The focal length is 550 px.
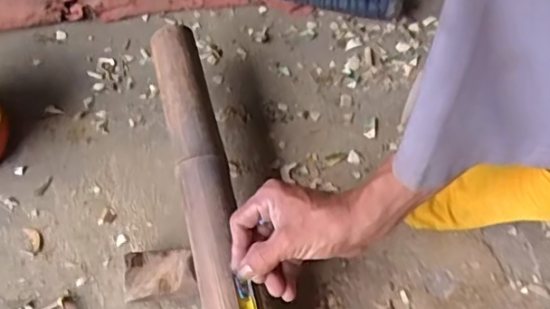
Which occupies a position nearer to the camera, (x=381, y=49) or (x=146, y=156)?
(x=146, y=156)

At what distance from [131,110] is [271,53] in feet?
0.60

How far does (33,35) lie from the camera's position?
681 mm

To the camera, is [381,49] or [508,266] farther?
[381,49]

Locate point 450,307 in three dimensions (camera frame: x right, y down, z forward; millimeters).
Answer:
(158, 139, 542)

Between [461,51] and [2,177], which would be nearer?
[461,51]

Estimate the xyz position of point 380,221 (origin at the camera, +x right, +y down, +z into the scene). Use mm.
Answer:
(78, 50, 434)

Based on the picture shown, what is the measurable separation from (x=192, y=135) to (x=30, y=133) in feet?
0.72

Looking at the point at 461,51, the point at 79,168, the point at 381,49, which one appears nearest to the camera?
the point at 461,51

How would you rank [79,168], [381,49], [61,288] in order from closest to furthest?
1. [61,288]
2. [79,168]
3. [381,49]

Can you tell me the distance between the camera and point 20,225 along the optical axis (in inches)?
21.96

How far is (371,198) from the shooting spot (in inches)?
17.00

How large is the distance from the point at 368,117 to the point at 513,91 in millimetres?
292

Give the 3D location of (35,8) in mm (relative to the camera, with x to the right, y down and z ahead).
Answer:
(-312, -190, 677)

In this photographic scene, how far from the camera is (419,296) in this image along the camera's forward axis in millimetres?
545

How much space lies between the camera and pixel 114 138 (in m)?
0.61

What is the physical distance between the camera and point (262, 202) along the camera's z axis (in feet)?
1.50

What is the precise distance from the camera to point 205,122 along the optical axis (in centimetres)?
53.2

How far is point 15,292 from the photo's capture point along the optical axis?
0.52 metres

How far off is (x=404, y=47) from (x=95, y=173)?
15.44 inches

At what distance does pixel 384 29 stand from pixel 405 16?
31 millimetres

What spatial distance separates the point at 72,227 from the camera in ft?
1.85

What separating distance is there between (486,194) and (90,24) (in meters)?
0.49
